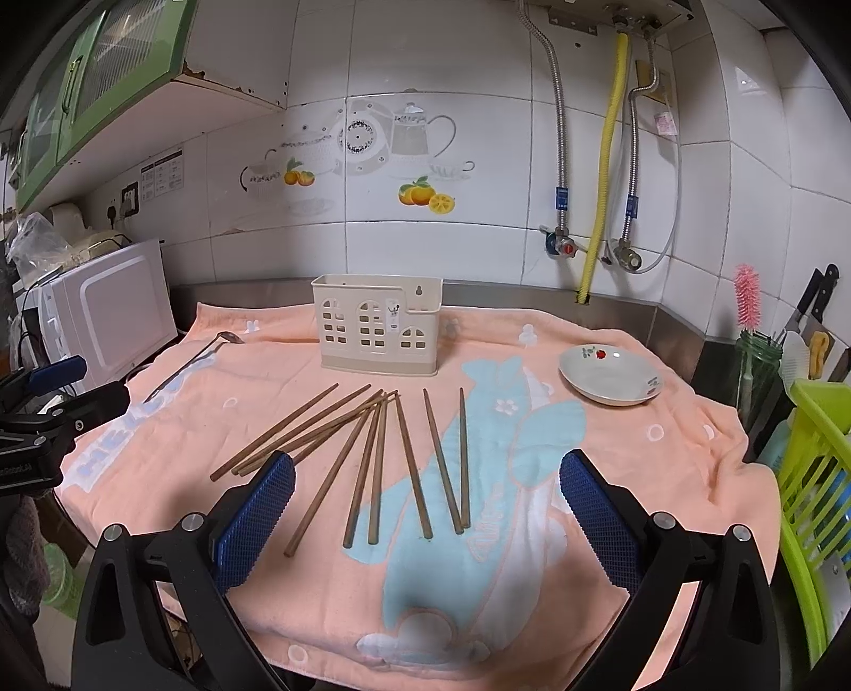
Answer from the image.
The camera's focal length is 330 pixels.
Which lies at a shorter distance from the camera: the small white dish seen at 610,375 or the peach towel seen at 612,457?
the peach towel

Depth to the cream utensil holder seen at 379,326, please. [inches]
about 18.7 inches

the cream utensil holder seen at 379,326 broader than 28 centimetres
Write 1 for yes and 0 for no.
0

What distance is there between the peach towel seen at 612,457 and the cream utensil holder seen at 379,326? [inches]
about 14.4 inches

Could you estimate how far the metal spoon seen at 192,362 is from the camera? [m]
about 0.492 metres

